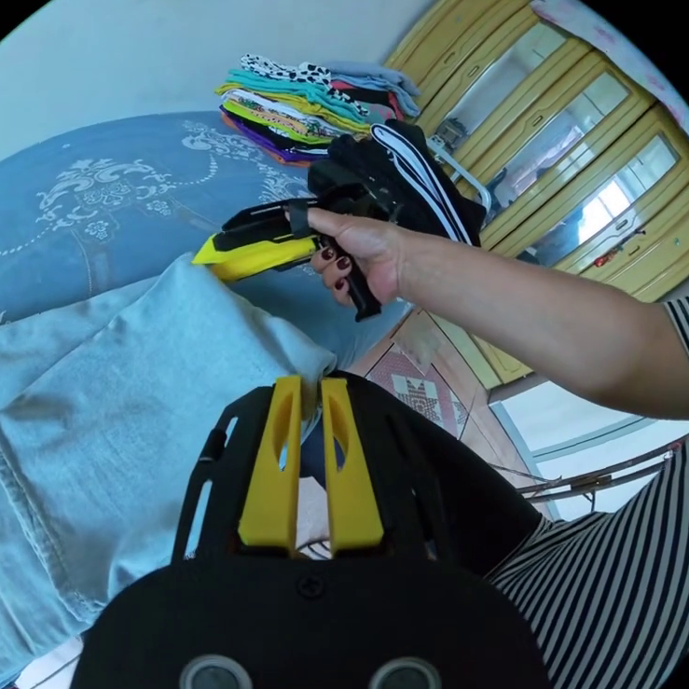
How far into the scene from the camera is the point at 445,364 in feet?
6.867

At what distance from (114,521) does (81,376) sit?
0.651 feet

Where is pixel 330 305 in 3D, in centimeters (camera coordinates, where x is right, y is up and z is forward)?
(-3.0, 8.8, 58.3)

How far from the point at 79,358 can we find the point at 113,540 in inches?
9.77

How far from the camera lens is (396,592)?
1.55 inches

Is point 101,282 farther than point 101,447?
Yes

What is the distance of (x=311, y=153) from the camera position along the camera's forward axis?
35.28 inches

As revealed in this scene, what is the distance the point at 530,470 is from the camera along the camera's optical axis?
7.316 ft

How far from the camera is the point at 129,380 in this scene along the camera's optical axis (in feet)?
0.899

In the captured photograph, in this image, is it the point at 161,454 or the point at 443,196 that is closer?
the point at 161,454

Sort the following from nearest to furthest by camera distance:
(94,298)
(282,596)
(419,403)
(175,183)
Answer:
(282,596) < (94,298) < (175,183) < (419,403)

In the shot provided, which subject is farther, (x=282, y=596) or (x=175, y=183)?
(x=175, y=183)

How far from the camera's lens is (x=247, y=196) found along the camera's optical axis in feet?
2.165

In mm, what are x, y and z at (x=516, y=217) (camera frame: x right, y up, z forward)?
(1130, 863, 1455)

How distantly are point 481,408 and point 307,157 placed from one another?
7.334ft

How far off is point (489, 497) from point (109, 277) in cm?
76.5

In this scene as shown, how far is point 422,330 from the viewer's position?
2.119m

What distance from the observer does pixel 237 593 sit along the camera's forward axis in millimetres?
35

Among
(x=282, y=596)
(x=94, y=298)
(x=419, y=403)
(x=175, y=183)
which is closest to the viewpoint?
(x=282, y=596)

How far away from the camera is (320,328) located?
21.01 inches

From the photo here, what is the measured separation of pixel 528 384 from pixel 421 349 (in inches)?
41.93

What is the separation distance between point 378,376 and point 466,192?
1.423 metres

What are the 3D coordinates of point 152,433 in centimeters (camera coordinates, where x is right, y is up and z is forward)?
(-24.3, -10.5, 26.2)
